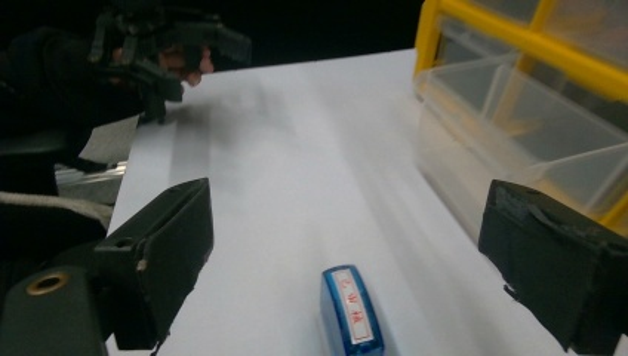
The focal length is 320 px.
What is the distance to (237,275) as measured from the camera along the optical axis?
237mm

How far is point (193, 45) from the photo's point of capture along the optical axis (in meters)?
0.33

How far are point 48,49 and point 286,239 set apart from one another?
0.30m

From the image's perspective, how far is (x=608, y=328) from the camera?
2.42 inches

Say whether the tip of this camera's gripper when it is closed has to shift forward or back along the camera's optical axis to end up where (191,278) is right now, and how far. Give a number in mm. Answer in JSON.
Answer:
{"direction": "back", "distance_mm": 29}

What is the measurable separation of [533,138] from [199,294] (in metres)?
0.27

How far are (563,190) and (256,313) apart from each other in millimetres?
204

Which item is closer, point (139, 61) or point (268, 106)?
point (139, 61)

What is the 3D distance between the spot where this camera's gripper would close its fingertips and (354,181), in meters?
0.20

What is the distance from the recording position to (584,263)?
6.1 cm

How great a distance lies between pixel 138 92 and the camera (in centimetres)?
36.1

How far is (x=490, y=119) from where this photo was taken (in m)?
0.28

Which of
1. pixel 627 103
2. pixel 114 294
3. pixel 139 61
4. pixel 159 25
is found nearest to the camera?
pixel 114 294

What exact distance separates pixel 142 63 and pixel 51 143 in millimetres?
174

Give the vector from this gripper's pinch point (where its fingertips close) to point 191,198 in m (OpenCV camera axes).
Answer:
(-0.041, -0.001, -0.028)

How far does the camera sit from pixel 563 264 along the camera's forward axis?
6.6 cm

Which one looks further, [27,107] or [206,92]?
[206,92]

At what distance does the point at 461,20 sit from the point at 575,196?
0.21 meters

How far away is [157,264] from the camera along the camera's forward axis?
0.221 ft

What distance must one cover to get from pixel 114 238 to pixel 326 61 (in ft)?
1.58

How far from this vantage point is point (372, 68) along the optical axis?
0.48 meters

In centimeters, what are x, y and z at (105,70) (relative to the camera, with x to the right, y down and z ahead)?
(-16.3, -8.4, 25.0)

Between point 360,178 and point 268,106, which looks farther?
point 268,106

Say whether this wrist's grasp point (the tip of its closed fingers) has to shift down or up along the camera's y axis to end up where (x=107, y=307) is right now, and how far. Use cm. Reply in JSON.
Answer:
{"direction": "down", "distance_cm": 1.9}

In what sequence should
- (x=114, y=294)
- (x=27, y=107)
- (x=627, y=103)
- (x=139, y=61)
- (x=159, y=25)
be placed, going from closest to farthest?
(x=114, y=294) → (x=627, y=103) → (x=139, y=61) → (x=159, y=25) → (x=27, y=107)

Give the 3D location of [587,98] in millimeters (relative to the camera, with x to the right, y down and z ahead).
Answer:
(192, -55, 224)

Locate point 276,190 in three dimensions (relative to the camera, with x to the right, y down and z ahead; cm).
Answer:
(-3.4, 1.2, 29.9)
